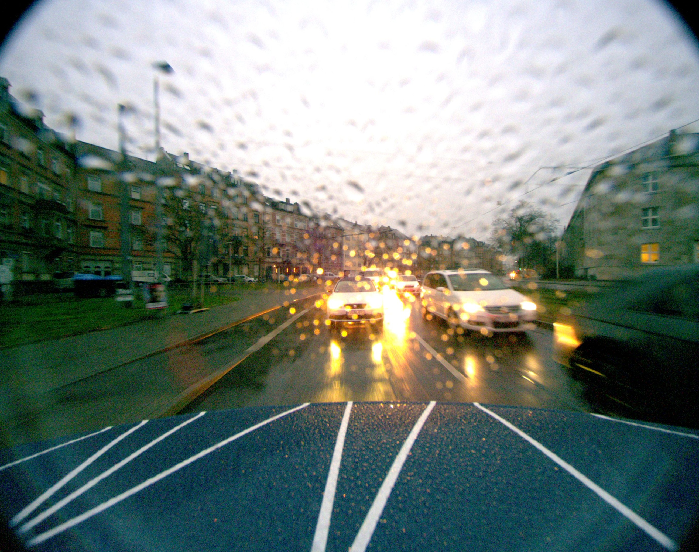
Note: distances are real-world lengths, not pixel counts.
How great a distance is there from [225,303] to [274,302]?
2.67 metres

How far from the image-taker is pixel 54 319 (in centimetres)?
892

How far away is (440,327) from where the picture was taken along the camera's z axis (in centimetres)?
748

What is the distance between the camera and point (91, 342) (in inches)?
228

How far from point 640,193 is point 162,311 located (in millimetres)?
40434

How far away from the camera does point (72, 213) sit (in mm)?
29787

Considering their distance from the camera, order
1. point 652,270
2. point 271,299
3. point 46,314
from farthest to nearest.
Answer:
point 652,270 → point 271,299 → point 46,314

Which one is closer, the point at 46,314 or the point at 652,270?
the point at 46,314

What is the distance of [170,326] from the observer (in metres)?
7.84

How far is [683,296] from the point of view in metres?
1.93

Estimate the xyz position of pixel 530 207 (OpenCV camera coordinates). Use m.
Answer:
(39.67, -15.83, 54.24)

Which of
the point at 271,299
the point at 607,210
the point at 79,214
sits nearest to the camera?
the point at 271,299

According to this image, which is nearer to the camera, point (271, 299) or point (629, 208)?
point (271, 299)

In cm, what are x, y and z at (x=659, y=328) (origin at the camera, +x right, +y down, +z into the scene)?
(244, 39, 194)

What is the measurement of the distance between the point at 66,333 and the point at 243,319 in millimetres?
4476

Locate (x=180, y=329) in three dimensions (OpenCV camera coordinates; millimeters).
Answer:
(-5134, 1524, 7380)

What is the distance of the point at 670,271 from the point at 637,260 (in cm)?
243

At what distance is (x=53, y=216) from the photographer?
25.0 meters

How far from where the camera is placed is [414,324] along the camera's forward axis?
7961mm

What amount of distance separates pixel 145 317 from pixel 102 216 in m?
37.3

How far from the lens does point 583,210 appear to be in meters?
38.6

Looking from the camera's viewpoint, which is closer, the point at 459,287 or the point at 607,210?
the point at 459,287

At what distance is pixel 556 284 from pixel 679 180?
1372 centimetres
